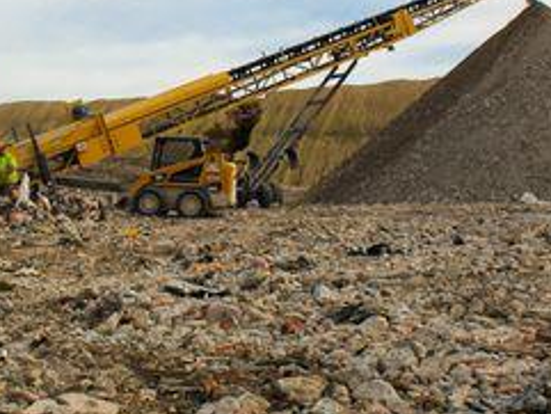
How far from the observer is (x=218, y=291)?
8.98m

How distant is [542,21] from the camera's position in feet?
81.2

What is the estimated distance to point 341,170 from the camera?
2427 centimetres

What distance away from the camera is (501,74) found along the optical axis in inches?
917

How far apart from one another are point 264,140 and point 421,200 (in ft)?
96.0

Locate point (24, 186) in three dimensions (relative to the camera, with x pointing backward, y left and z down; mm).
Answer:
(-16798, 3956, -320)

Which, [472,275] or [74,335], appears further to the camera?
[472,275]

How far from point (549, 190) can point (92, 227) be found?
916 cm

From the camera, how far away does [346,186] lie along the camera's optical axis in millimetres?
22478

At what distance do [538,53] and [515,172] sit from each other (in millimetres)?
4188

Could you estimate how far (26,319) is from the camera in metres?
7.88

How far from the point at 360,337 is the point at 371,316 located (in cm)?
64

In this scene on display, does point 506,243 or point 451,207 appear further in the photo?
point 451,207

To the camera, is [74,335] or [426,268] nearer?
[74,335]

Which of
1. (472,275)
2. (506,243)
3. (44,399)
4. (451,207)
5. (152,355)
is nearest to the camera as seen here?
(44,399)

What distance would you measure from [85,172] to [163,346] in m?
17.3

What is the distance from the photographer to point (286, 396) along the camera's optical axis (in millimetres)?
5736

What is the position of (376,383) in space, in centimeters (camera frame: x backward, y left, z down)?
(-583, -53, 92)

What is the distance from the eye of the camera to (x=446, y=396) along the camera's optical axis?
18.9 feet

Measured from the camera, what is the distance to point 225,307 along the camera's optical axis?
26.1 feet

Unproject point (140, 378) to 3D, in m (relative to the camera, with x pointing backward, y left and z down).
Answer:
(-6.38, 0.79, 1.00)

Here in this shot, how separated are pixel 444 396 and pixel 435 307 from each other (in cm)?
250

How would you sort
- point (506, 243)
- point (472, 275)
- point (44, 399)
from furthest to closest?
point (506, 243) > point (472, 275) > point (44, 399)
